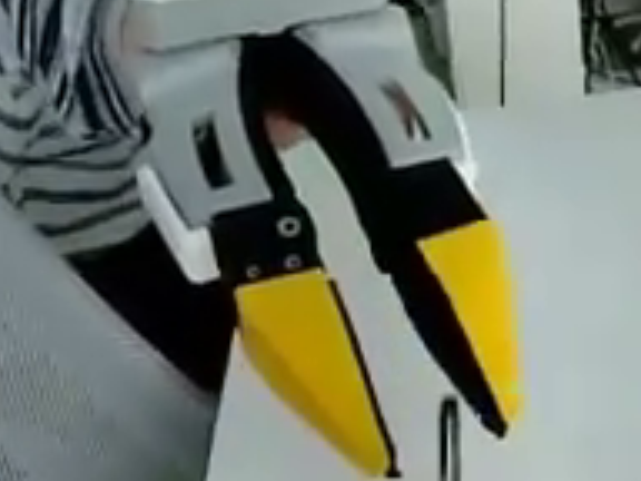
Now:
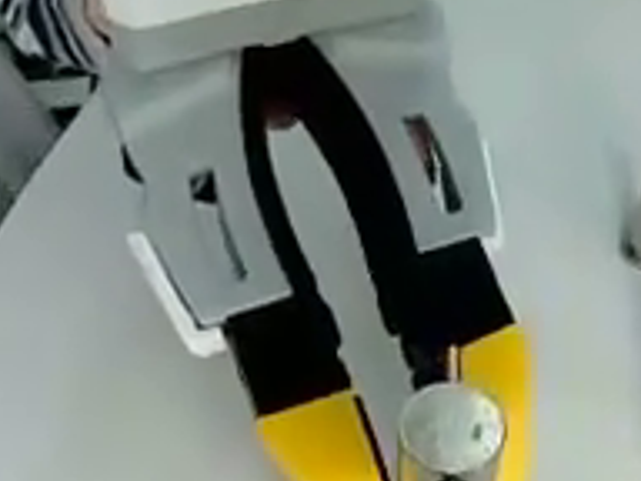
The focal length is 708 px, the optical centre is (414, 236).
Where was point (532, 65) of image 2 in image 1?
[626, 256]
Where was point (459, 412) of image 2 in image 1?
moved
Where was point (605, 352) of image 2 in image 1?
out of view
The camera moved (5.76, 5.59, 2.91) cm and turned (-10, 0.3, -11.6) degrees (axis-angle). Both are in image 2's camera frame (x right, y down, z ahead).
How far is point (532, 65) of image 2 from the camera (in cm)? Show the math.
In image 1: (626, 256)
Lens distortion: too large to triangulate
Estimated depth ≈ 35.3 cm
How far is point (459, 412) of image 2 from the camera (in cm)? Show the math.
In image 1: it moved, so can't triangulate
Estimated depth ≈ 12.3 cm
